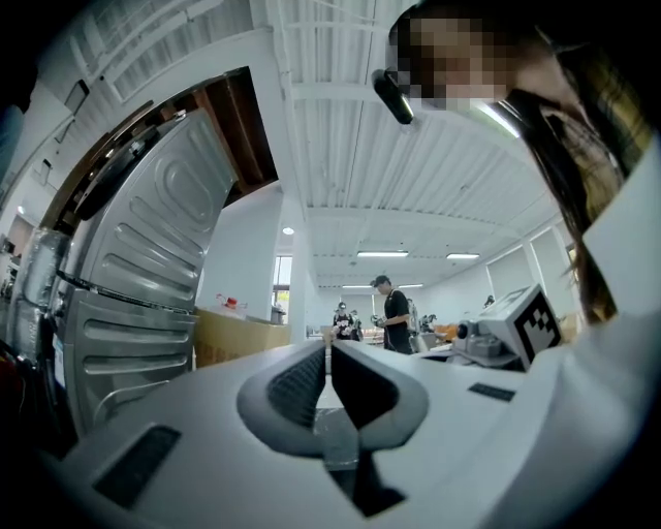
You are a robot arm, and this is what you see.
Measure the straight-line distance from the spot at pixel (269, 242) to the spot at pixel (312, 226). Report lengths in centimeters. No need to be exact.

137 cm

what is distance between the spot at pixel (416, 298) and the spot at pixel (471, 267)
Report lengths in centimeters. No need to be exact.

198 cm

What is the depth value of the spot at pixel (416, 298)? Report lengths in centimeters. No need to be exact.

472 cm

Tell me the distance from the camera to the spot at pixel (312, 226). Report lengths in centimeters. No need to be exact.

278 cm

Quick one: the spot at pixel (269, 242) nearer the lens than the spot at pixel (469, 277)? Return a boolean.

true

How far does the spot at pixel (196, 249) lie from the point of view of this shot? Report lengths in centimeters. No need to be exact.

56 cm

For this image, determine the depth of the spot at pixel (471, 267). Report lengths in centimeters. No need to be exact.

375 cm

